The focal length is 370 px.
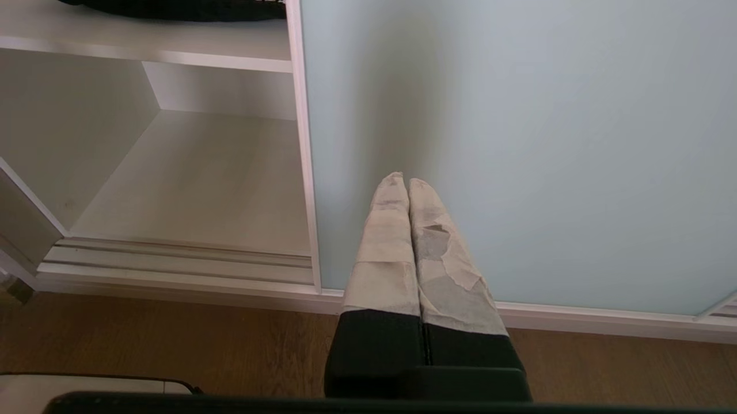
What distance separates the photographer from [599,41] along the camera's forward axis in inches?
15.04

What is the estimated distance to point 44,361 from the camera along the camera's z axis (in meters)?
0.767

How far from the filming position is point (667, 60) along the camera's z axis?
1.296 feet

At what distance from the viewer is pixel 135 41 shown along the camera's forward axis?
511 mm

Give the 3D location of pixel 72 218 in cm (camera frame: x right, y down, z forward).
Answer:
(-72.0, 2.5, 88.4)

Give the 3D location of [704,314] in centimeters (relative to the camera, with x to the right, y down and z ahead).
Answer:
(73.2, 23.5, 80.2)

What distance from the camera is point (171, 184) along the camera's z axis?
39.23 inches

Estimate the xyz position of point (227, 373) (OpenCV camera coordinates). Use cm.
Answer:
(-30.0, 34.8, 77.1)

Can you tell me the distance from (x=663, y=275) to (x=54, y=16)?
1.103 m

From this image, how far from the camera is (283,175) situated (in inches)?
41.49

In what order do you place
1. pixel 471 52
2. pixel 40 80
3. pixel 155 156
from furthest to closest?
pixel 155 156 → pixel 40 80 → pixel 471 52

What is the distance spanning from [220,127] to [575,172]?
1.015 meters

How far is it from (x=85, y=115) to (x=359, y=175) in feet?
2.518

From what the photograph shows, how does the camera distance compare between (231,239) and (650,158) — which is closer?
(650,158)

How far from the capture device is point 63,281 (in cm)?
84.0

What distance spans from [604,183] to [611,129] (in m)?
0.099

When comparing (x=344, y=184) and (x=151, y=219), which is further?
(x=151, y=219)

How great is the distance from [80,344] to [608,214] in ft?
3.491

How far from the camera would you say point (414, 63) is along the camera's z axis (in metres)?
0.411

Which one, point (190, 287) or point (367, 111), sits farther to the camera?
point (190, 287)

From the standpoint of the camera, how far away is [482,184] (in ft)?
1.787

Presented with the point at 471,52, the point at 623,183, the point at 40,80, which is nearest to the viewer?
the point at 471,52

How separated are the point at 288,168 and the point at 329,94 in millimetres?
654
